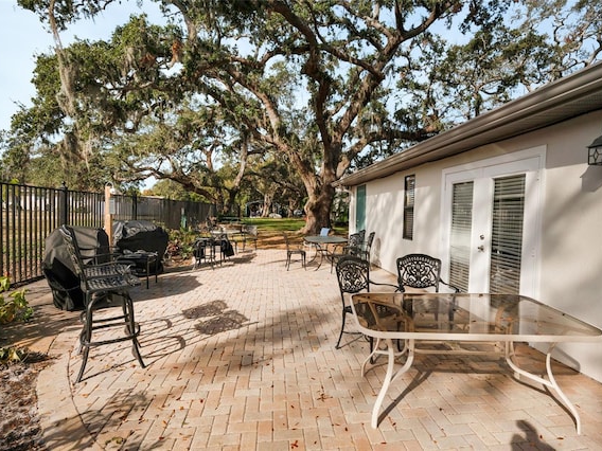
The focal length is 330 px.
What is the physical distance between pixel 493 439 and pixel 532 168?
289 centimetres

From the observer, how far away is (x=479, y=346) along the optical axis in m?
3.54

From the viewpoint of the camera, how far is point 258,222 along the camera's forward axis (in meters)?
32.0

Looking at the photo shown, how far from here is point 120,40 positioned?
29.5 ft

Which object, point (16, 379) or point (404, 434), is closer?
point (404, 434)

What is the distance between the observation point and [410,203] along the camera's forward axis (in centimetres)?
722

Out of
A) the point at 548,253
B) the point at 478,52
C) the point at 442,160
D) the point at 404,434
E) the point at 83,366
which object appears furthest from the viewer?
the point at 478,52

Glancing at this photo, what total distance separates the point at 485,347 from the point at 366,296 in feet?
5.25

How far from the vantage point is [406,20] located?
1079 cm

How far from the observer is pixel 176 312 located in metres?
4.88

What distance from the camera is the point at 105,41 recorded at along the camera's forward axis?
9.32 m

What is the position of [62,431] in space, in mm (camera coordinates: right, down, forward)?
(-1619, 1398, 2309)

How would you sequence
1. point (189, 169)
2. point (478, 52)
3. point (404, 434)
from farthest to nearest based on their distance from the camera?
point (189, 169) → point (478, 52) → point (404, 434)

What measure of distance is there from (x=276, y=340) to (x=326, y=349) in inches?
24.6

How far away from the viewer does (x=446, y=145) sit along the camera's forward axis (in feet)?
14.9

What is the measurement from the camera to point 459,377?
3.03 metres

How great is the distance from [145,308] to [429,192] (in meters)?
5.29

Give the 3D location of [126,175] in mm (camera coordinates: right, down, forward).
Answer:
(-10732, -3099, 20909)

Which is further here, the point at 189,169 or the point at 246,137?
the point at 189,169

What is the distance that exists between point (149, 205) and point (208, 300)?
660cm

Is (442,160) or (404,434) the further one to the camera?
(442,160)

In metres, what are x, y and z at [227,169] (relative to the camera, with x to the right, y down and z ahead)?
(-6.64, -5.03, 30.49)

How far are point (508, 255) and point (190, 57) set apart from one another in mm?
8387
